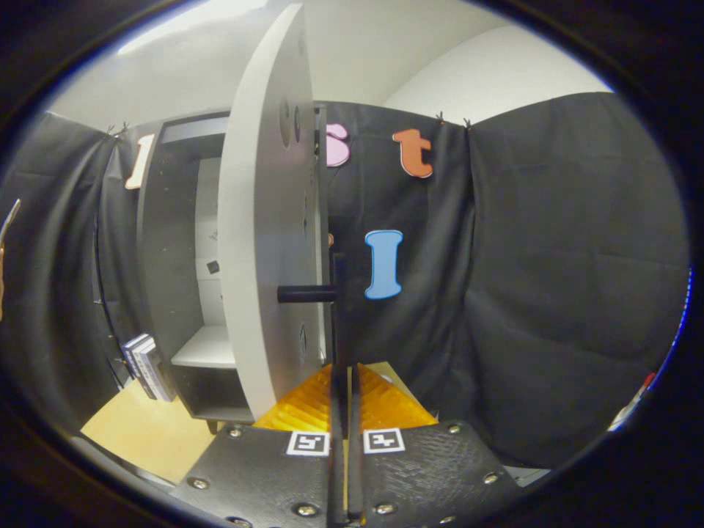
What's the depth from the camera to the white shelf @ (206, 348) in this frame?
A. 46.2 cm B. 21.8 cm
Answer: A. 46.2 cm
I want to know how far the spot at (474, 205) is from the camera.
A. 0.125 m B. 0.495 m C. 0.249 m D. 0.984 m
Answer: D. 0.984 m
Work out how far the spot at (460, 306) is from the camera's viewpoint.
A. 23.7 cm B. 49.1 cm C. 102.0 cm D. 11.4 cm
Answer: C. 102.0 cm
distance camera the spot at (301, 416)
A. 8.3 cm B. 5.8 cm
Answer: A. 8.3 cm
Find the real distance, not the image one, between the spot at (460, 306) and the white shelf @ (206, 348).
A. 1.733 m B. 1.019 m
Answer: B. 1.019 m
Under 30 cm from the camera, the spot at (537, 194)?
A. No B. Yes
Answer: A. No
